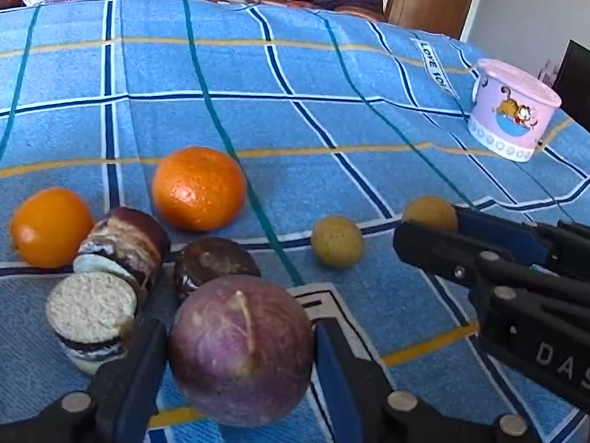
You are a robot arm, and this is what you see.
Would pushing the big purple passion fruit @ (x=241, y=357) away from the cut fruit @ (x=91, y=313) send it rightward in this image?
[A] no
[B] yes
[B] yes
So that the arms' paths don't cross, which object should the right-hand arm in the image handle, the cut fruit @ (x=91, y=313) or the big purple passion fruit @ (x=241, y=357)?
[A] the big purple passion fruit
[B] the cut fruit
[A] the big purple passion fruit
